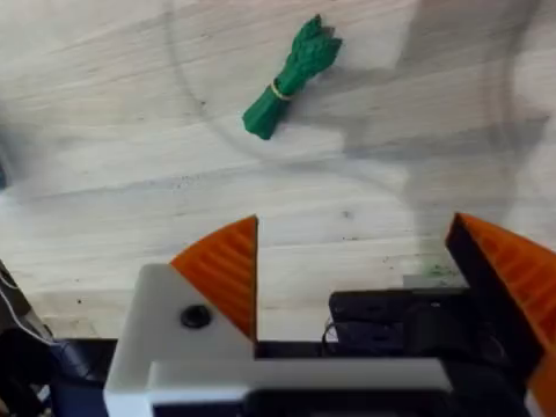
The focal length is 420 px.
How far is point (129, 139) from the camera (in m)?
0.413
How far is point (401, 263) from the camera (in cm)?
39.2
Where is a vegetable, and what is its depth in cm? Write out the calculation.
Position in the image: (292, 77)
Endpoints: (257, 135), (328, 27)
Size in the image = sqrt((328 - 257)^2 + (135 - 27)^2) = 129 px
Physical size ≈ 9.6 cm
Depth = focal length * physical size / size in the image = 420 * 9.6 / 129 = 31.3 cm
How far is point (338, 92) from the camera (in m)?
0.330
